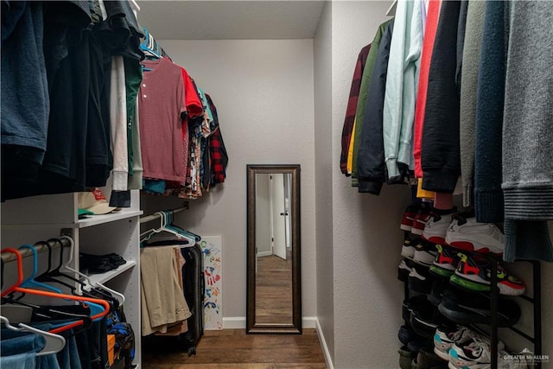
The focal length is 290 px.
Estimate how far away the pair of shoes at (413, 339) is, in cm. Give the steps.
Edge pixels: (400, 327), (431, 350)
Physical size across the view ~ 20.3 cm
Size in the image = sqrt((431 - 400)**2 + (350 - 327)**2) = 39 px
Distance from the camera = focal length * physical size / size in the image = 290 * 20.3 / 39 = 150.9 cm
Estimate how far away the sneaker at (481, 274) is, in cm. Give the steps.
Edge pixels: (455, 268), (525, 291)
Physical size across the view ~ 27.1 cm
Size in the image = sqrt((525 - 455)**2 + (291 - 268)**2) = 74 px
Distance from the camera = focal length * physical size / size in the image = 290 * 27.1 / 74 = 106.2 cm
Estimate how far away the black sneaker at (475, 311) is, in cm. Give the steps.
Edge pixels: (439, 302), (520, 318)
Physical size across the view ~ 30.9 cm
Size in the image = sqrt((520 - 439)**2 + (318 - 302)**2) = 83 px
Distance from the camera = focal length * physical size / size in the image = 290 * 30.9 / 83 = 108.0 cm
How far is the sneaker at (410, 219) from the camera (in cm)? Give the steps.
Edge pixels: (415, 203), (404, 231)
Physical size across the view ~ 15.9 cm
Size in the image = sqrt((415 - 404)**2 + (231 - 203)**2) = 30 px
Distance from the camera = focal length * physical size / size in the image = 290 * 15.9 / 30 = 153.7 cm
